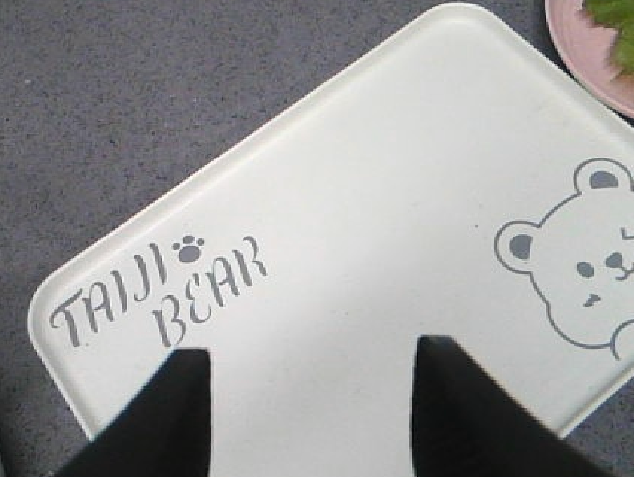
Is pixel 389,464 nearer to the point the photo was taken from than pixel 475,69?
yep

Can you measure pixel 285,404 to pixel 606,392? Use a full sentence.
Going straight from pixel 285,404 to pixel 606,392 covers 7.1 inches.

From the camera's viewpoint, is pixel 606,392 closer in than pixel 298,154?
yep

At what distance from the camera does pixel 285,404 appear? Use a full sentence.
Seen from the camera, pixel 285,404 lies at a depth of 17.0 inches.

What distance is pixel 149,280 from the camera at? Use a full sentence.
Pixel 149,280 sits 18.5 inches from the camera.

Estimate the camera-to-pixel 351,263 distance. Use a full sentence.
In this image, the depth of pixel 351,263 is roughly 18.2 inches.

